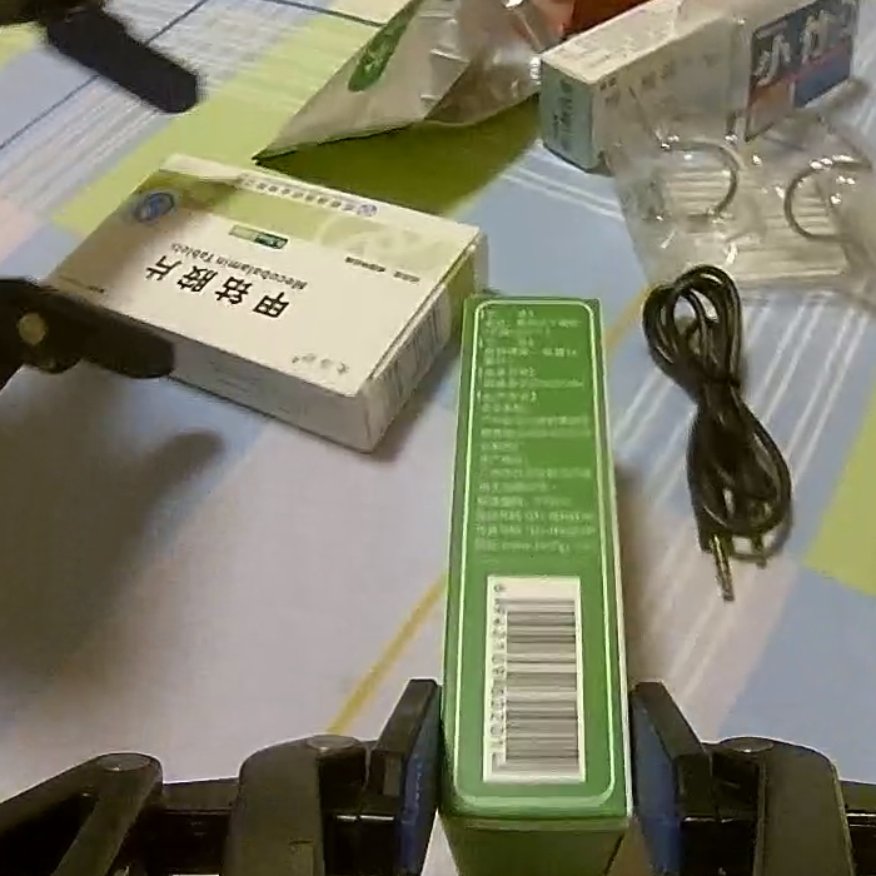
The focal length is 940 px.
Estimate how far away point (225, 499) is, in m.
0.240
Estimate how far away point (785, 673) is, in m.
0.209
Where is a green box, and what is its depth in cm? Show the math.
Location: (537, 541)
Edge pixels: (447, 593), (622, 591)
Size in pixels = √((622 − 447)² + (593 − 591)²) = 175 px
Real size ≈ 2.6 cm
Depth = focal length × real size ÷ size in pixels = 940 × 2.6 ÷ 175 = 14.0 cm
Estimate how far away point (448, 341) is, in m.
0.259
